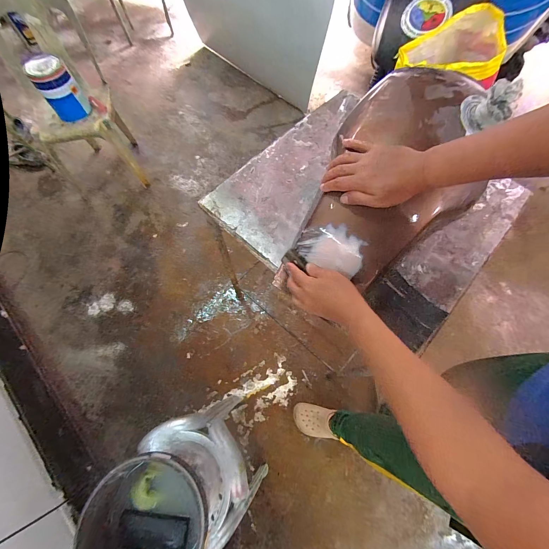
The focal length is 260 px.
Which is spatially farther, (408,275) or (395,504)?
(395,504)

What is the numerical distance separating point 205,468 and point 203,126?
1.805 meters

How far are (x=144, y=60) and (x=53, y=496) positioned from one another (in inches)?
98.65

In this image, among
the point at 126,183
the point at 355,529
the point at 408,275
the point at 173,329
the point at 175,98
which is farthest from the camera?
the point at 175,98

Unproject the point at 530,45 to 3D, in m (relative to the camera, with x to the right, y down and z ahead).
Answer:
(1.496, -1.338, 1.536)

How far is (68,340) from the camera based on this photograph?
48.54 inches

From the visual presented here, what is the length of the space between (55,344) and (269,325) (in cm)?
100.6

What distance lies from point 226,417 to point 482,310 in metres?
1.299

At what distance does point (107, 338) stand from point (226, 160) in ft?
3.832

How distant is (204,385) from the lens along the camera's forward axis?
1.148 meters

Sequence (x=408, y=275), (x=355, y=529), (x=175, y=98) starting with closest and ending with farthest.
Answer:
(x=408, y=275)
(x=355, y=529)
(x=175, y=98)

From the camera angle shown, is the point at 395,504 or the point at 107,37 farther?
the point at 107,37

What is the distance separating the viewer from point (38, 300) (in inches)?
52.30

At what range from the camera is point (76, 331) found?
1245 mm

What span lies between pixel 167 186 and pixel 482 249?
150.8 cm

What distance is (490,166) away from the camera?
34.1 cm

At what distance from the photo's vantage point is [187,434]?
0.722 meters

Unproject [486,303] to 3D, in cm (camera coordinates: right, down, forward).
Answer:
(104.9, 14.6, 130.1)

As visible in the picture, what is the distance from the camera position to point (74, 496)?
649mm

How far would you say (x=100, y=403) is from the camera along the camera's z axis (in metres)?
1.124

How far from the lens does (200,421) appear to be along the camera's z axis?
30.30 inches

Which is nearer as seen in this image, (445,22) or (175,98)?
(445,22)

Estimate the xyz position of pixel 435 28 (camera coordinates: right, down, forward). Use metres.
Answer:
(0.658, -1.009, 1.075)
